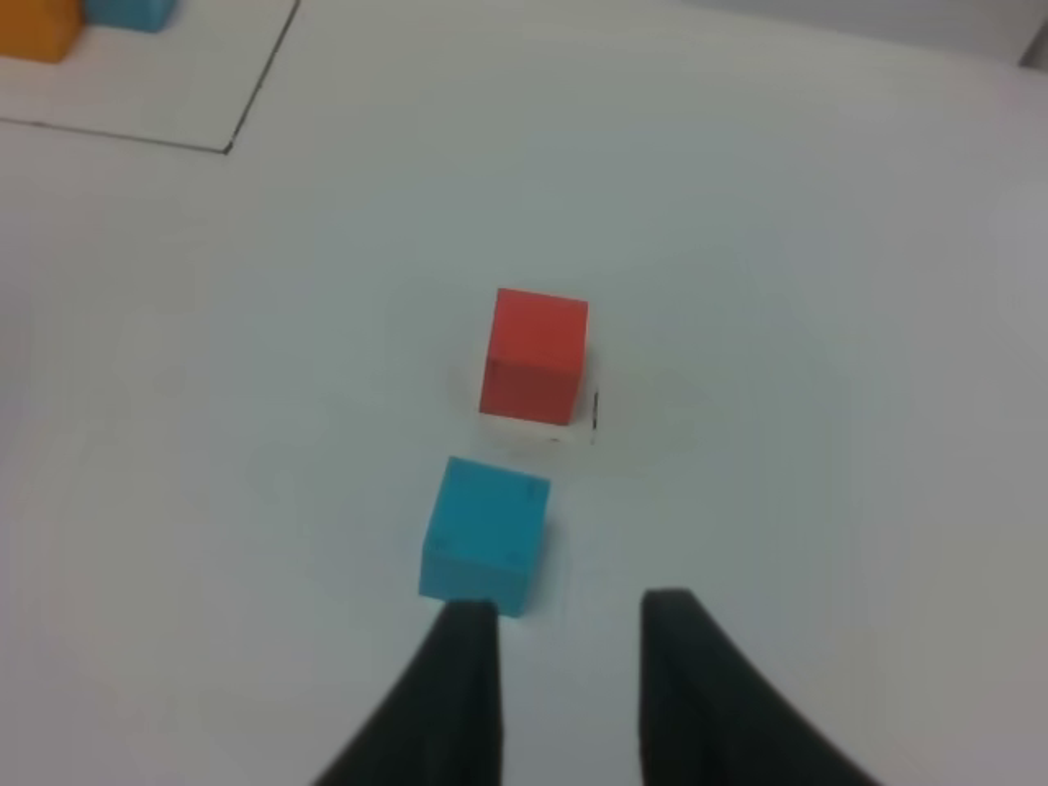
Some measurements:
### If the blue block seen at [482, 549] and the orange block seen at [38, 28] were packed in a box in reverse order from how the photo shows them, which side would the blue block seen at [482, 549] be on, left or right?
left

### Which is nearer to bumping into the bottom border of the picture: the orange block seen at [38, 28] or the blue block seen at [482, 549]?
the blue block

### To slide the orange block seen at [38, 28] toward the blue block seen at [482, 549], which way do I push it, left or right, from the camera's view?
right

